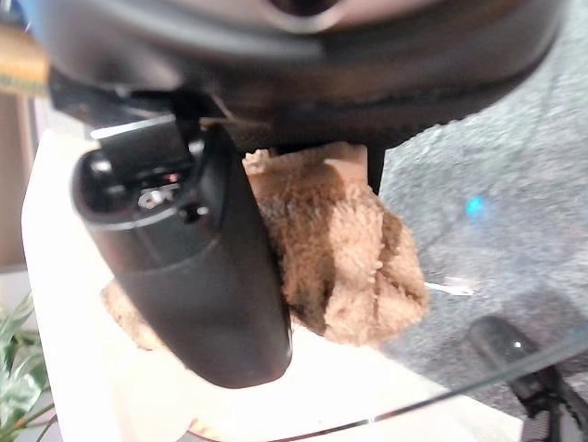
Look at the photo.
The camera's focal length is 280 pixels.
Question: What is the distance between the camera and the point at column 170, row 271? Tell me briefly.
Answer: It's about 6.1 cm away.

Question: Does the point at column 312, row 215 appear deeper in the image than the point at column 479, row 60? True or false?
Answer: true

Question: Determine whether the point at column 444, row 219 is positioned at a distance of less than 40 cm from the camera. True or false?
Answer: false

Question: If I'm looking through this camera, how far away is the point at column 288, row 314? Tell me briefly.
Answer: It's about 8.9 cm away.

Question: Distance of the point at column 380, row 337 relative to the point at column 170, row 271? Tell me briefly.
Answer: Best guess: 6.6 cm.

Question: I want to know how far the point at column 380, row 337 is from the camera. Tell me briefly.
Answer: About 8.8 cm from the camera.

